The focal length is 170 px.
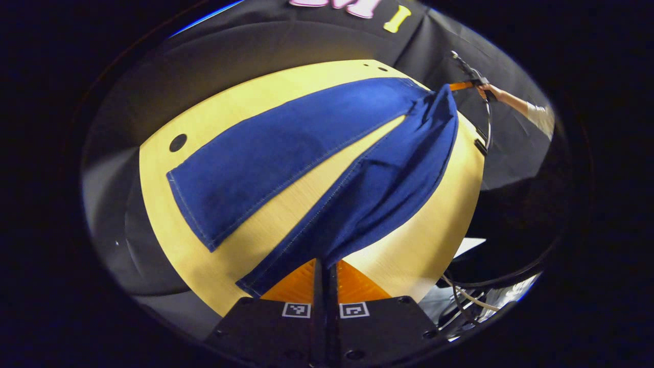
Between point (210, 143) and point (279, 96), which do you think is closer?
point (210, 143)

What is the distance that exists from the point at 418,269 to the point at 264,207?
11.63 inches

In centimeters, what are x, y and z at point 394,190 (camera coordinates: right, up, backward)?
(11.3, -0.7, -25.6)

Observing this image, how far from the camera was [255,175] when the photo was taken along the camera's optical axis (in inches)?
9.92

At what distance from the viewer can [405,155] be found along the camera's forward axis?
303mm

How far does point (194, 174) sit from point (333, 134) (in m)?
0.286

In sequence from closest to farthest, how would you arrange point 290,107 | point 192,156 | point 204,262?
point 204,262
point 192,156
point 290,107

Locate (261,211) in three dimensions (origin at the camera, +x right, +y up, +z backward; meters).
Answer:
(-0.099, -0.043, -0.232)

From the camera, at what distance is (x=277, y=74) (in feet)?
1.301

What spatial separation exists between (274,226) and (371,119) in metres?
0.340

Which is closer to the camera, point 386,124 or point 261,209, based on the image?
point 261,209

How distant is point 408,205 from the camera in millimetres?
249

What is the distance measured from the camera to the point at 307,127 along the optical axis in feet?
1.021

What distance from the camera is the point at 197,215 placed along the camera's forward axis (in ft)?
0.669

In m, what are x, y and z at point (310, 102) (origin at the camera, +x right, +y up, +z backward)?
(-0.038, 0.232, -0.345)

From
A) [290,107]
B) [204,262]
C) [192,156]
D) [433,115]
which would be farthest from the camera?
[433,115]

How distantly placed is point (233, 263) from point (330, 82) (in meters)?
0.567

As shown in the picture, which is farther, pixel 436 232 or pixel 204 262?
pixel 436 232

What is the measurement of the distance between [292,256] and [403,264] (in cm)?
18.9

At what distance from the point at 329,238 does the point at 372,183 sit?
12.1 centimetres

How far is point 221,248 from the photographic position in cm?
19.5

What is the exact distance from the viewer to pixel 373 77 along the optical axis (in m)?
0.489

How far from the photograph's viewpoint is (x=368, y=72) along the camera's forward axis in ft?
1.672
